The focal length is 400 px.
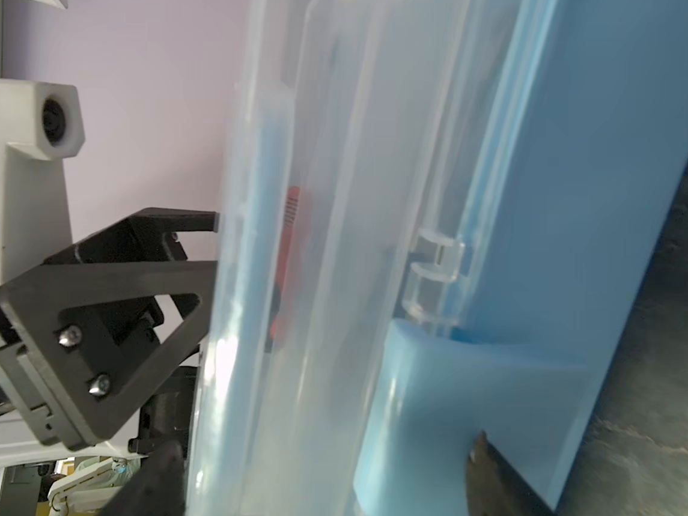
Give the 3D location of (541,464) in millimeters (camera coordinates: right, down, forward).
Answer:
(49, 47, 106)

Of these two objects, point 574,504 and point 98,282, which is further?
point 574,504

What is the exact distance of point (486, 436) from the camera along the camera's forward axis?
0.098m

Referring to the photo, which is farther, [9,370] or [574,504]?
[574,504]

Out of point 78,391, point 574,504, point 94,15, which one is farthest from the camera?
point 94,15

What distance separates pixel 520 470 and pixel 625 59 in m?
0.096

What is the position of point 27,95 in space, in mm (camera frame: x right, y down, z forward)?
(-124, -59, 148)

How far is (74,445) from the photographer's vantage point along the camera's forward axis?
0.141 meters

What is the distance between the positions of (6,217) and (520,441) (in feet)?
0.641

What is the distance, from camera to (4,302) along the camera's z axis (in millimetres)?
128

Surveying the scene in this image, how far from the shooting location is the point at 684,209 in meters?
0.139

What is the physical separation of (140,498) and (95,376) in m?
0.078

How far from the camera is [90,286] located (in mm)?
144

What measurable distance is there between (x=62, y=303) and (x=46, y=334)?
0.035 ft

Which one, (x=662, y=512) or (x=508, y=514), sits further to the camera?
(x=662, y=512)

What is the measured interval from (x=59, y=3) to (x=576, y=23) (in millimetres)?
605

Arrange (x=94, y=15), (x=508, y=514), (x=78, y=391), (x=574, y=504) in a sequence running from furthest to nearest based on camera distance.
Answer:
(x=94, y=15) → (x=574, y=504) → (x=78, y=391) → (x=508, y=514)

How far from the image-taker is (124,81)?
578 mm

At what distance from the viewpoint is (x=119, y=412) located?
0.144 metres

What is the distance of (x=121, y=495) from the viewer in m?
0.079

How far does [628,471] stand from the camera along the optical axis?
0.152m

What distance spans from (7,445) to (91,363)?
343 millimetres

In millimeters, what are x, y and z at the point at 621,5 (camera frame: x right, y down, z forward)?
(63, -54, 94)
